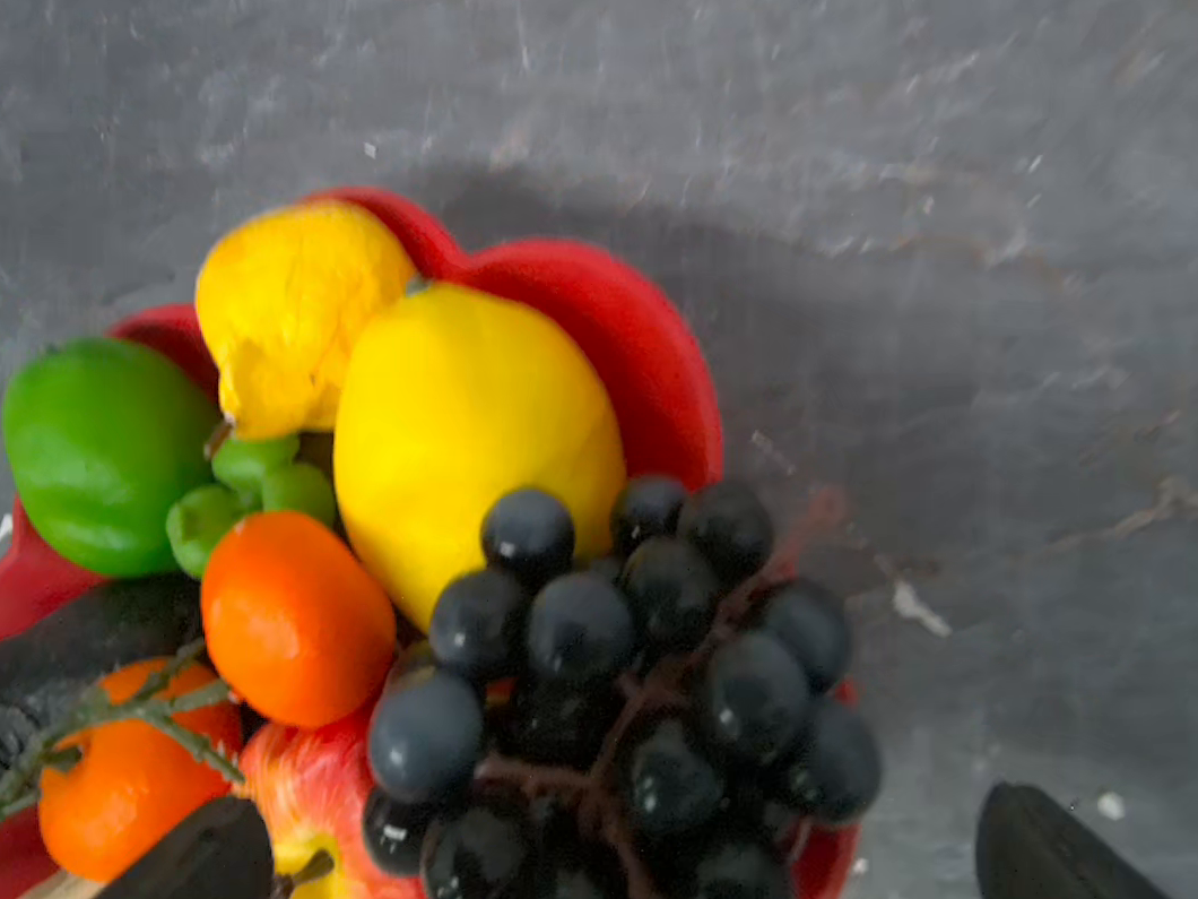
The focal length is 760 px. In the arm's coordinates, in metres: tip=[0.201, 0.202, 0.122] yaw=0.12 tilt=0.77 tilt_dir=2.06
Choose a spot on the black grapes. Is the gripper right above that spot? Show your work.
Black grapes: pixel (619, 741)
Going straight down, the gripper lands at: (666, 781)
Gap right in the image: about -0.009 m
Gap up in the image: about 0.004 m
Image right, in the arm's axes = (cos(yaw), sin(yaw)) = (cos(0.12), sin(0.12)) = (0.993, 0.120)
Image up, in the arm's axes = (-sin(yaw), cos(yaw)) = (-0.120, 0.993)
Move = gap right * image right + gap up * image up = -0.009 * (0.993, 0.120) + 0.004 * (-0.120, 0.993) = (-0.009, 0.003) m
Goal = tip + move = (0.201, 0.202) + (-0.009, 0.003) = (0.192, 0.205) m
Length of the move = sqrt((-0.009)^2 + 0.003^2) = 0.009 m
Lined up (within 0.02 m)? 0.009 < 0.02, so yes
